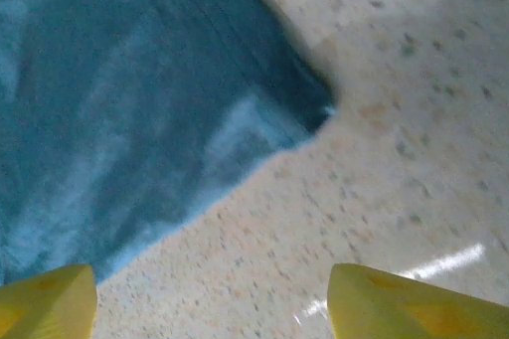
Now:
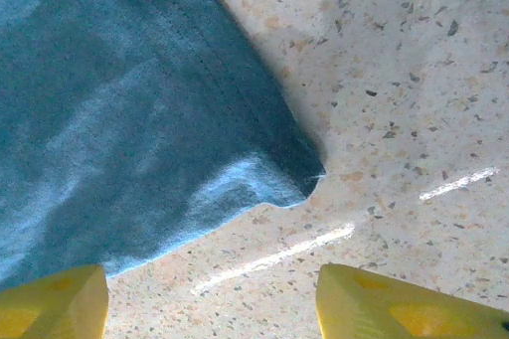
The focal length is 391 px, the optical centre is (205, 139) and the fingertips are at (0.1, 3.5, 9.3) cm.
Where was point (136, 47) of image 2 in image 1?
[137, 2]
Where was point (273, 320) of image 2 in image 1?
[313, 291]
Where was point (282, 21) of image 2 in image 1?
out of view
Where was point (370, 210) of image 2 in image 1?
[400, 149]
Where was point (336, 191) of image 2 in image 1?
[357, 130]
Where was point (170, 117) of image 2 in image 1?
[175, 70]
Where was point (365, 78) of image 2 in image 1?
out of view
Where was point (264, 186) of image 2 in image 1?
[270, 128]
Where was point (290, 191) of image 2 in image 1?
[293, 128]
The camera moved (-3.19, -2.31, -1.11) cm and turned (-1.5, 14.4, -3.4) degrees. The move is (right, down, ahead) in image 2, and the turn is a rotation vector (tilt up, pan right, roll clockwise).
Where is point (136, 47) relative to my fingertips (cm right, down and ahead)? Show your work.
Same point in image 1: (137, 2)
Lens distortion: small
With the camera's turn undone = (137, 2) rotated by (1.5, -14.4, 3.4) degrees = (37, -28)
Parallax in x = 37 − 136 = -99 px
Pixels from centre = 37 − 205 = -168 px
Depth = (focal length × move right − pixels from centre × move ahead) ÷ parallax = (391 × (-3.19) − (-168) × (-1.11)) ÷ (-99) = (-1247.29 − 186.48) ÷ (-99) = -1433.77 ÷ (-99) = 14.5 cm
Right of the camera = (x − centre x) × depth ÷ focal length = (136 − 205) × 14.5 ÷ 391 = -2.6 cm
Down from the camera = (y − centre y) × depth ÷ focal length = (47 − 139) × 14.5 ÷ 391 = -3.4 cm
Offset = (right, down, depth) − fingertips = (-2.6, -3.4, 14.5) − (0.1, 3.5, 9.3) = (-2.7, -6.9, 5.2) cm
Between the fingers? no
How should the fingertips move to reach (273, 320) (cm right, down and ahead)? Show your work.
Same point in image 1: (313, 291)
Lens distortion: small
With the camera's turn undone = (313, 291) rotated by (1.5, -14.4, 3.4) degrees = (203, 278)
Parallax in x = 203 − 273 = -70 px
Pixels from centre = 203 − 205 = -2 px
Depth = (focal length × move right − pixels from centre × move ahead) ÷ parallax = (391 × (-3.19) − (-2) × (-1.11)) ÷ (-70) = (-1247.29 − 2.22) ÷ (-70) = -1249.51 ÷ (-70) = 17.9 cm
Right of the camera = (x − centre x) × depth ÷ focal length = (273 − 205) × 17.9 ÷ 391 = 3.1 cm
Down from the camera = (y − centre y) × depth ÷ focal length = (320 − 139) × 17.9 ÷ 391 = 8.3 cm
Offset = (right, down, depth) − fingertips = (3.1, 8.3, 17.9) − (0.1, 3.5, 9.3) = (3.0, 4.8, 8.6) cm
Between the fingers? no
